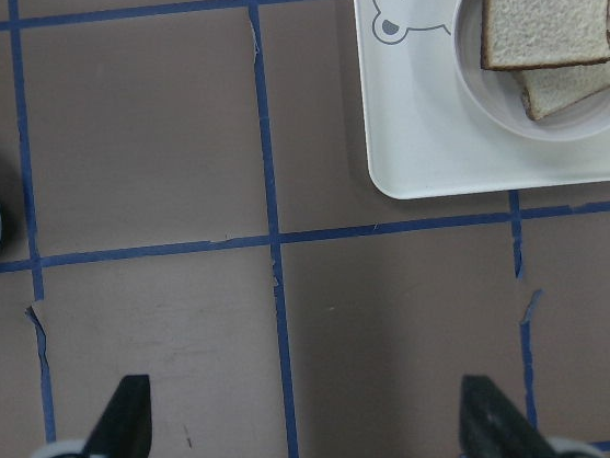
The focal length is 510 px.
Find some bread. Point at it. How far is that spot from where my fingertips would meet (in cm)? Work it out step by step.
Where the fingertips would meet: pixel (301, 388), depth ≈ 16.0 cm
Bread: pixel (550, 89), depth ≈ 48.4 cm
Forward = object depth − fingertip depth = 48.4 − 16.0 = 32.4 cm
Right of the fingertips ≈ 26.2 cm
Down from the fingertips ≈ -16.9 cm
Distance = √(forward² + right² + down²) = √(32.4² + 26.2² + (-16.9)²) = 45.0 cm
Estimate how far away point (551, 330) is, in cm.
49.4
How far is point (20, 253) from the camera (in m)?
0.51
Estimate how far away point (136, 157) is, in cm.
50.7
